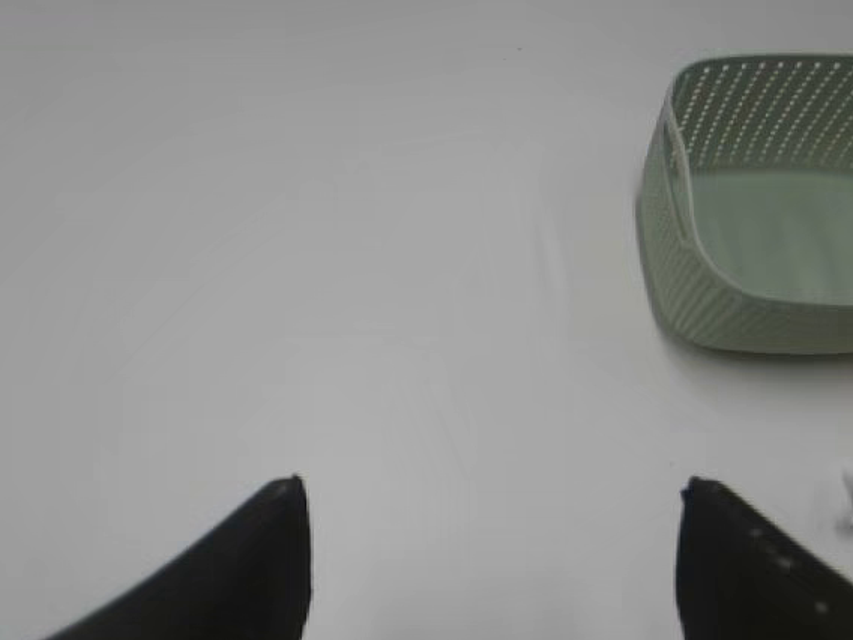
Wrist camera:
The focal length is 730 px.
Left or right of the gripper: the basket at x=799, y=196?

right

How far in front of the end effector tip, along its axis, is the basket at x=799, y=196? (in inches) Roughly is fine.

15

